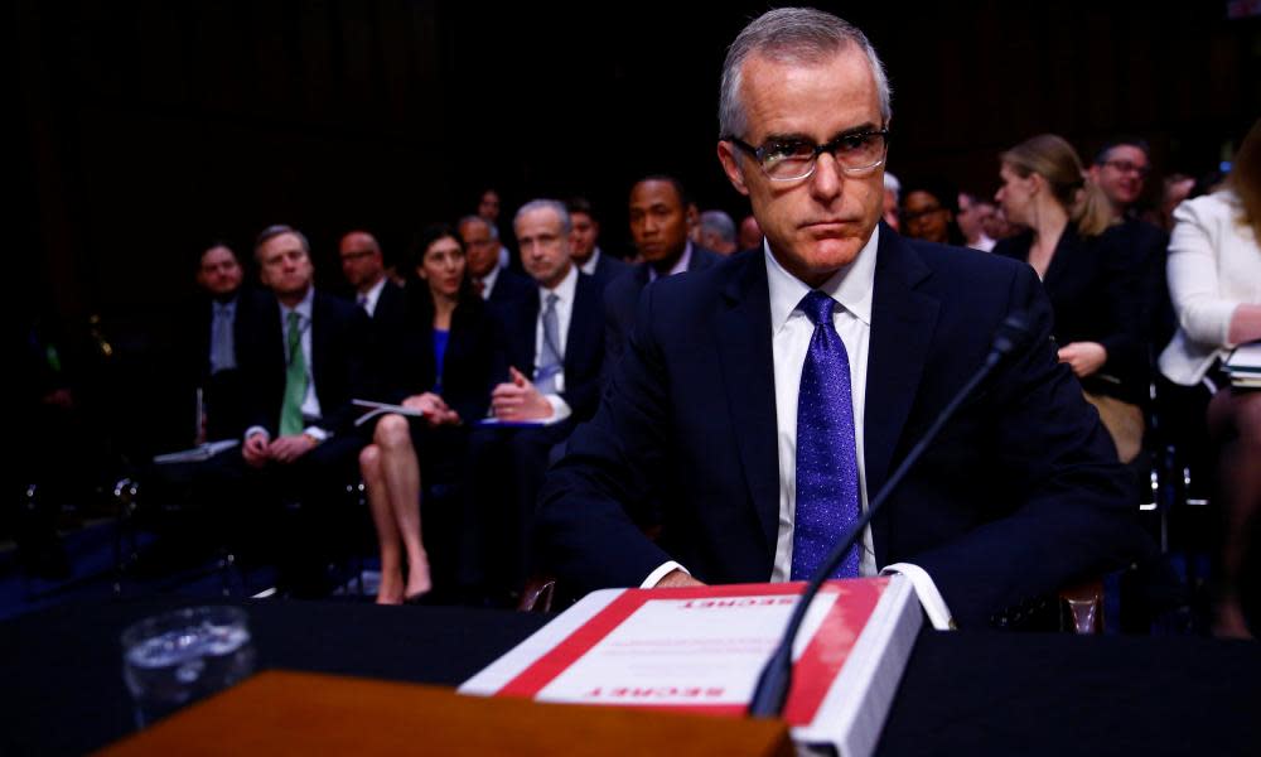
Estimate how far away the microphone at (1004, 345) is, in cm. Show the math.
Edge pixels: (1010, 316), (752, 717)
True size across the line of sight ≈ 36.1 cm
Size in pixels = sqrt((1010 - 752)^2 + (717 - 316)^2) = 477 px
Focal length ≈ 970 px
Depth = focal length * true size / size in pixels = 970 * 36.1 / 477 = 73.4 cm
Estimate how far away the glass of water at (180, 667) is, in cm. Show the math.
Edge pixels: (122, 679), (253, 642)
True size across the line of sight ≈ 10.4 cm
Size in pixels = sqrt((253 - 122)^2 + (679 - 642)^2) = 136 px
Depth = focal length * true size / size in pixels = 970 * 10.4 / 136 = 74.2 cm
